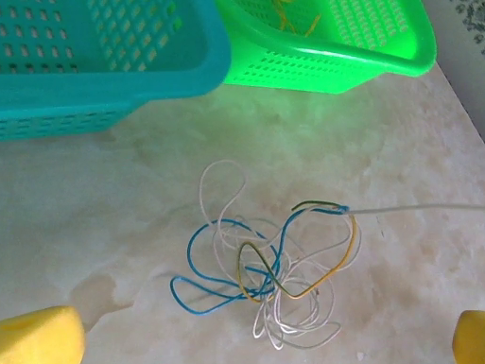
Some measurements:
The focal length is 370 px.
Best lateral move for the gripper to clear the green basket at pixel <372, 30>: left.
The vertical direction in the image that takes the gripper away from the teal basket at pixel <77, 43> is down.
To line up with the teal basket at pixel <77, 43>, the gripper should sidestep left.
